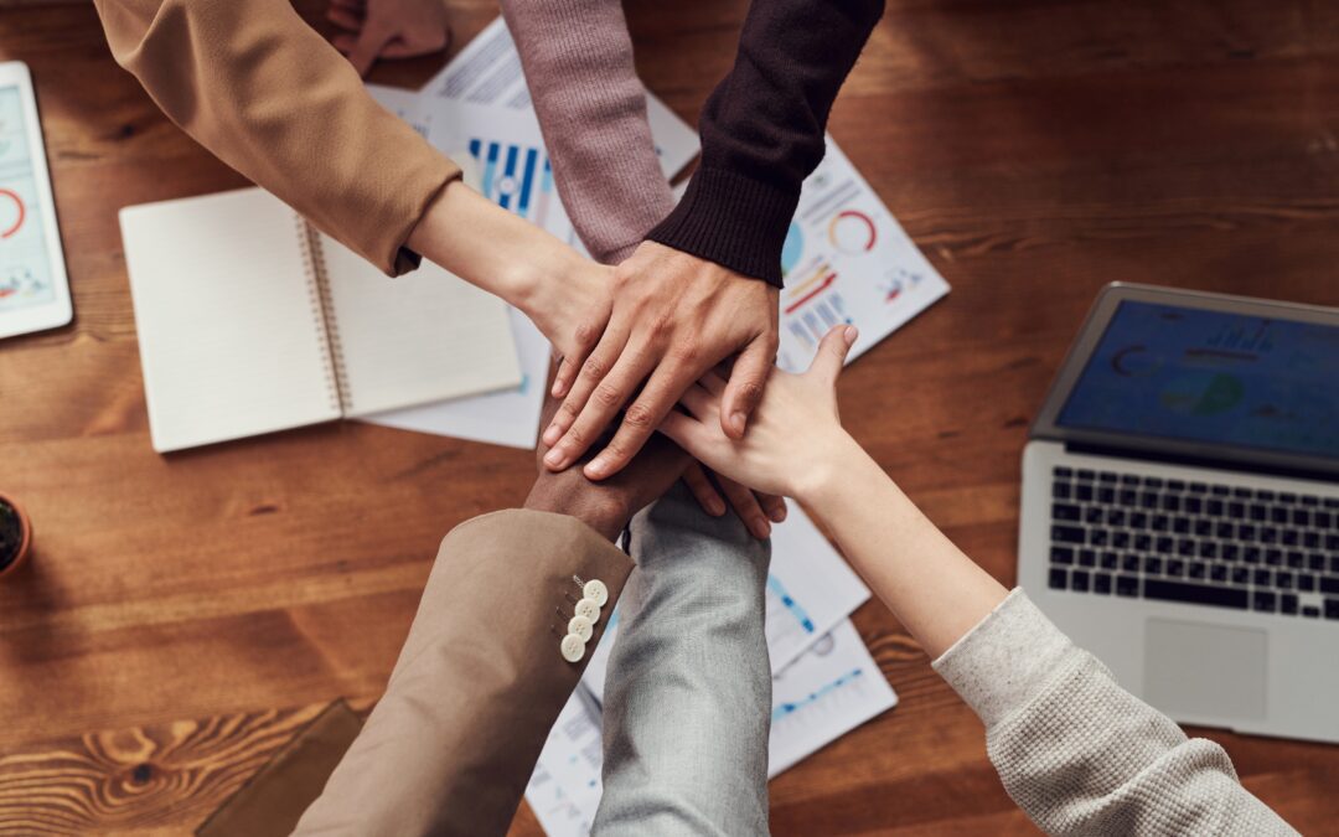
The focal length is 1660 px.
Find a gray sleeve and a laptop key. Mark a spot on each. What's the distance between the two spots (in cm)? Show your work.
Gray sleeve: at (687, 680), depth: about 113.5 cm
Laptop key: at (1194, 593), depth: about 133.0 cm
Difference in the image plane: about 41.1 cm
Depth difference = 133.0 - 113.5 = 19.5 cm
Straight-line distance = sqrt(difference in the image plane^2 + depth difference^2) = sqrt(41.1^2 + 19.5^2) = 45.5 cm
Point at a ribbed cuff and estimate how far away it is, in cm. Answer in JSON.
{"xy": [732, 222], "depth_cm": 122.9}
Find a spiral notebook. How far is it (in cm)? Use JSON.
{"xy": [291, 323], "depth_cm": 137.8}
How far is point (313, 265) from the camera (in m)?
1.383
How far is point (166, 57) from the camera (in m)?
1.189
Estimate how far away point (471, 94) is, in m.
1.426
